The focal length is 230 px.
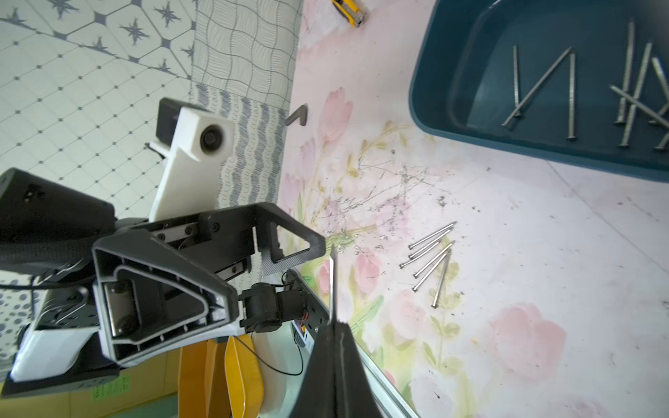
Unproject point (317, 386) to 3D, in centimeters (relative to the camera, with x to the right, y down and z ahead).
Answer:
(-0.4, 4.7, 6.5)

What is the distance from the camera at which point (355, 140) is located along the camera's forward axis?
0.448 meters

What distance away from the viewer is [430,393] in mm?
306

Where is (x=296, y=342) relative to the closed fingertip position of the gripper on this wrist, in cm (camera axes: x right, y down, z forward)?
(-8.8, 27.2, 48.8)

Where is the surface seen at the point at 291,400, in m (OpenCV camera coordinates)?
(-0.103, 0.470, 0.602)

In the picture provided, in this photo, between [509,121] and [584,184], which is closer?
[584,184]

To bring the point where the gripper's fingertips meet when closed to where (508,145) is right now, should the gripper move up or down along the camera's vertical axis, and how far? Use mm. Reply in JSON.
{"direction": "up", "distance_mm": 95}

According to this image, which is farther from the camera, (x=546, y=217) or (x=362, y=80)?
(x=362, y=80)

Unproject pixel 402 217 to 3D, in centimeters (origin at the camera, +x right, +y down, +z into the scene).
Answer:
(10.7, 1.9, 35.3)

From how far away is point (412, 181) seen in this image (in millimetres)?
341

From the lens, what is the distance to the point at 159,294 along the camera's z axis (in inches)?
5.39

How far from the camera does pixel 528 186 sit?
231 millimetres

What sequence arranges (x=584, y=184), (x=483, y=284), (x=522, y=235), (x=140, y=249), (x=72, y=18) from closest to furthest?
(x=140, y=249), (x=584, y=184), (x=522, y=235), (x=483, y=284), (x=72, y=18)

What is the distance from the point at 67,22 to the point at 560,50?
0.804 meters

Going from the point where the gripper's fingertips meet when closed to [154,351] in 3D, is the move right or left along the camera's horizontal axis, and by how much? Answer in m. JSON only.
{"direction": "left", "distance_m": 0.096}

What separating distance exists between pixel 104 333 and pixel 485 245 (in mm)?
325

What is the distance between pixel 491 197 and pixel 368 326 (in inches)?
10.66

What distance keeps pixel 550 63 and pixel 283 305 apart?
54.9 cm

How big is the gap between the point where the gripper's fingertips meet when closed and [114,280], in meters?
0.118

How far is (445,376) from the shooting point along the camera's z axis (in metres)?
0.291

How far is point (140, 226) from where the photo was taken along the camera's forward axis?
16.4cm

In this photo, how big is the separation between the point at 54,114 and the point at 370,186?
2.178 ft

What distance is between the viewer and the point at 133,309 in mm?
133

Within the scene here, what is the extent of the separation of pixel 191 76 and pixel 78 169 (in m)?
0.320

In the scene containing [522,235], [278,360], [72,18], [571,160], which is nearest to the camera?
[571,160]

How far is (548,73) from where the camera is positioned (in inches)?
8.57

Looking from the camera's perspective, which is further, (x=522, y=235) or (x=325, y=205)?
(x=325, y=205)
